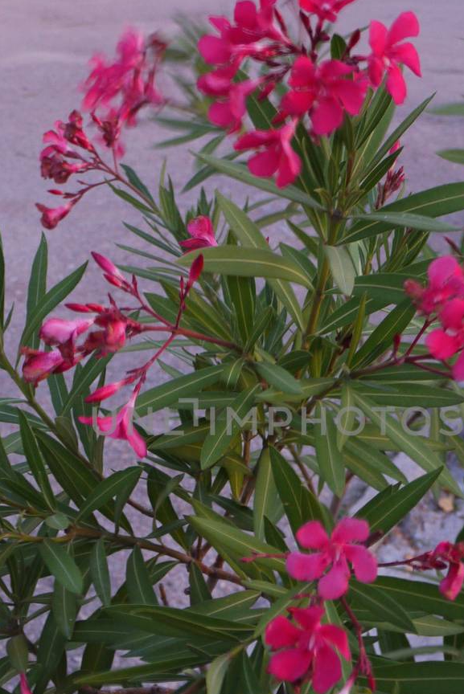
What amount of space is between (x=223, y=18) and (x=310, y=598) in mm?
507

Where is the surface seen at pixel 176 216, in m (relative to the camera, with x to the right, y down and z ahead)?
(-0.07, -0.16, 1.44)

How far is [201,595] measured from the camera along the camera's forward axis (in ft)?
4.15

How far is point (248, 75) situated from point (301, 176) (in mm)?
122

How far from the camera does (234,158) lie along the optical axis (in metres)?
1.31

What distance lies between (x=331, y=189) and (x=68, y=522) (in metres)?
0.44

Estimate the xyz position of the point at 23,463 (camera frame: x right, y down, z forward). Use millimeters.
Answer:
(-270, 151, 1472)

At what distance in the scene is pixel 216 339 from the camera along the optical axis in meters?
1.15

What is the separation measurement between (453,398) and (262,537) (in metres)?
0.24

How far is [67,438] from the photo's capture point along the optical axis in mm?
1259

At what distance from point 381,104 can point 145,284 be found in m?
3.43

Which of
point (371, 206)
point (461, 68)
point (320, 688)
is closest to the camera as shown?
point (320, 688)

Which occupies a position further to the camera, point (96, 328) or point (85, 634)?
point (85, 634)

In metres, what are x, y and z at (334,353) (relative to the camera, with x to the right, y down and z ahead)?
(0.11, 0.01, 1.22)

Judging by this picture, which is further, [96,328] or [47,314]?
[47,314]

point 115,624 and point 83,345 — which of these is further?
point 115,624

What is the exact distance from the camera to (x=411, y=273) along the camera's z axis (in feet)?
3.86

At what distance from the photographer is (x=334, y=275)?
106 centimetres

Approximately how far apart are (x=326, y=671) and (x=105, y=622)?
420mm

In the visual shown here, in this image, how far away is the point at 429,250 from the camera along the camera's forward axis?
1423 mm

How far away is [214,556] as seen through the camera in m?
2.28

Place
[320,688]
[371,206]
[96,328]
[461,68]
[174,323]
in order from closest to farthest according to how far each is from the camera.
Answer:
1. [320,688]
2. [96,328]
3. [174,323]
4. [371,206]
5. [461,68]

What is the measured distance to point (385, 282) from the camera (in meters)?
1.11
